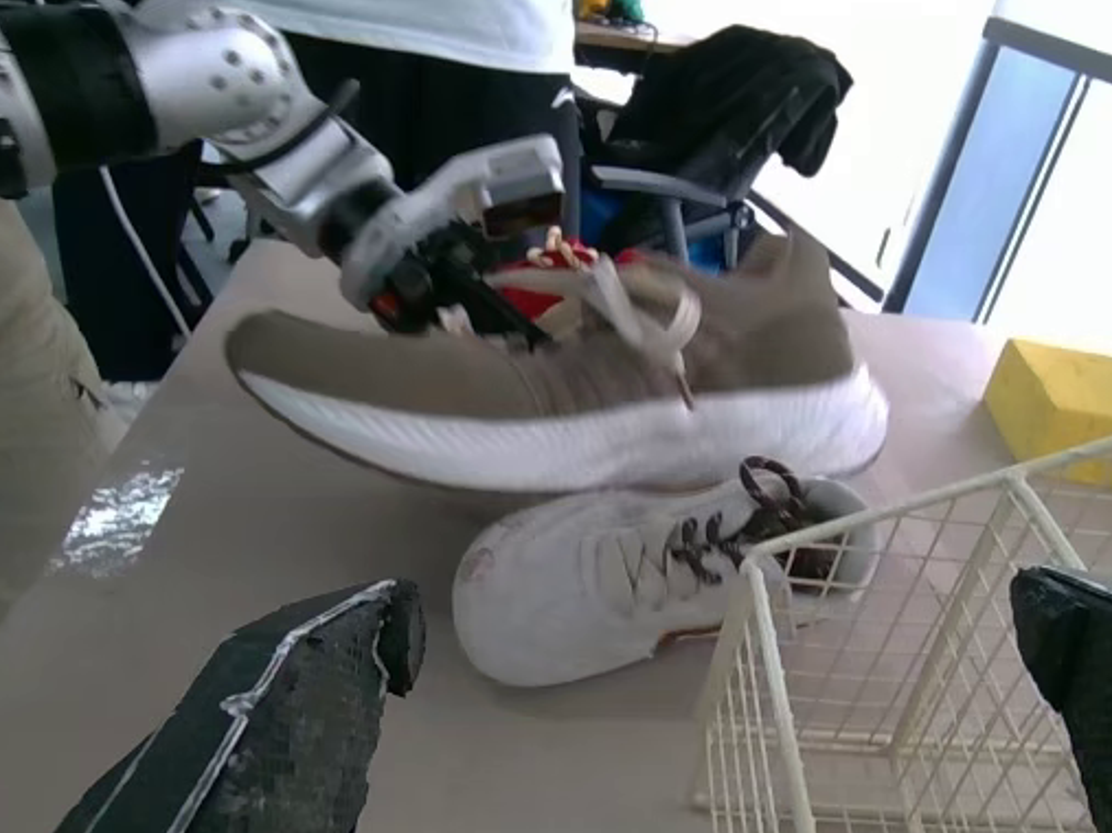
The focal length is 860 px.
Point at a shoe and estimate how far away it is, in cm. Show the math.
Location: (687, 373)
Edges: (286, 421), (849, 350)
Apparent span = √((849 − 286)² + (421 − 350)²) = 567 px
Actual span ≈ 25.0 cm
Depth = focal length × actual span ÷ apparent span = 860 × 25.0 ÷ 567 = 37.9 cm
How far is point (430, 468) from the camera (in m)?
0.353
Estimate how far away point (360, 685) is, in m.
0.091
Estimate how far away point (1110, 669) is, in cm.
8.4
